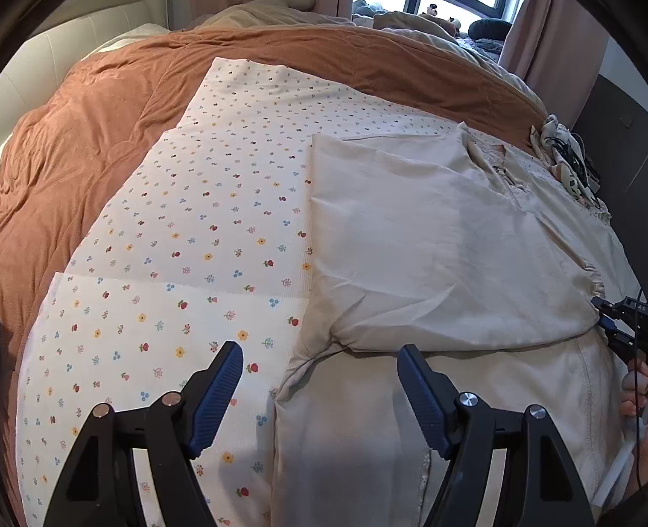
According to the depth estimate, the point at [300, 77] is 42 centimeters from the camera.
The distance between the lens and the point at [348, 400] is 14 centimeters.
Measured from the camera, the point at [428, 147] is 36 centimeters away.
